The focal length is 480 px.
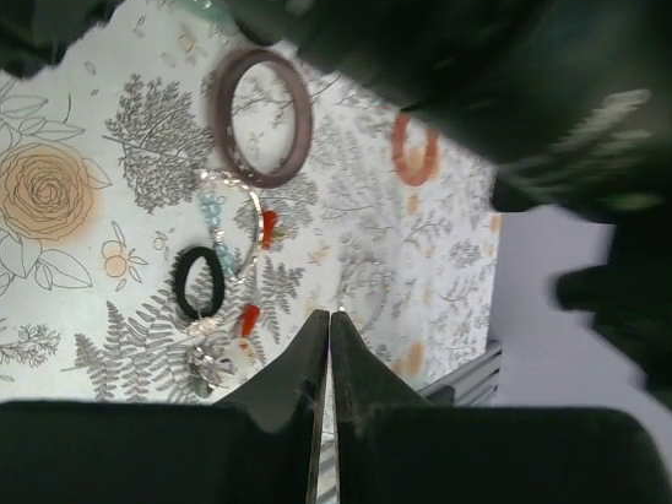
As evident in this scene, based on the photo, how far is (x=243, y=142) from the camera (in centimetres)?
27.4

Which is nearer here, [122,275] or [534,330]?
[122,275]

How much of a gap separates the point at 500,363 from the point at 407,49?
770 millimetres

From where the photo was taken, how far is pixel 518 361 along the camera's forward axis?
2.460 ft

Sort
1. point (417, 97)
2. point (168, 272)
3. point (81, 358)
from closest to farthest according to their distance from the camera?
point (417, 97) → point (81, 358) → point (168, 272)

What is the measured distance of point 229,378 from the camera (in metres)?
0.275

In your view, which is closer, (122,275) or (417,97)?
(417,97)

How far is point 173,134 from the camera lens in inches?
9.30

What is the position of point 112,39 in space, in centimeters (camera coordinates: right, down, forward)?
(-9.7, -9.2, 20.7)

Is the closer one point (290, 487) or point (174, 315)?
point (290, 487)

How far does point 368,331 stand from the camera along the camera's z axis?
41.4 cm

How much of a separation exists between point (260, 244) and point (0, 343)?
0.144m

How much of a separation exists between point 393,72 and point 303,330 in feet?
0.237

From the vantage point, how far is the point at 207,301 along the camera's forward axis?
0.870 ft

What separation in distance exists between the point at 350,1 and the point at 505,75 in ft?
0.081

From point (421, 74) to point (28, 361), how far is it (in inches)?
7.82

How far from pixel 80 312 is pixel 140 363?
42mm

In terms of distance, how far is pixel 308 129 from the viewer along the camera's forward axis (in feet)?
1.020

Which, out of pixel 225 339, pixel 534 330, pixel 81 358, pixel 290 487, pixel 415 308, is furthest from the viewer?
pixel 534 330

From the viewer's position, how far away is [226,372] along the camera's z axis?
0.876 ft

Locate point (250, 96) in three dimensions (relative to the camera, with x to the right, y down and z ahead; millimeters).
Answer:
(-49, -89, 274)

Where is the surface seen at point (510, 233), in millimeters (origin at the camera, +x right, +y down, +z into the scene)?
(269, -28, 735)

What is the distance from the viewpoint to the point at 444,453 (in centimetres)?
3.2
